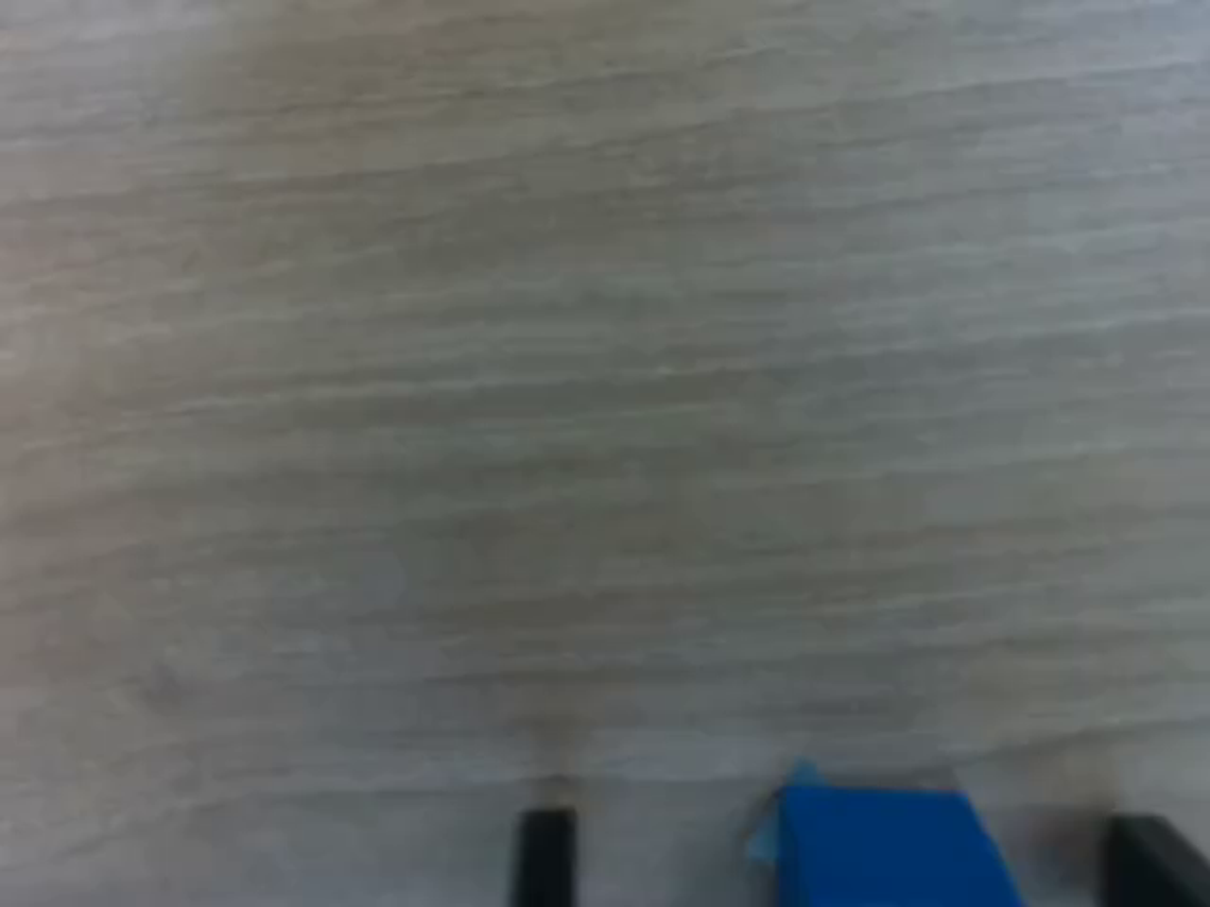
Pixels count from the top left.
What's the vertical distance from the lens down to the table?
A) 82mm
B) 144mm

B

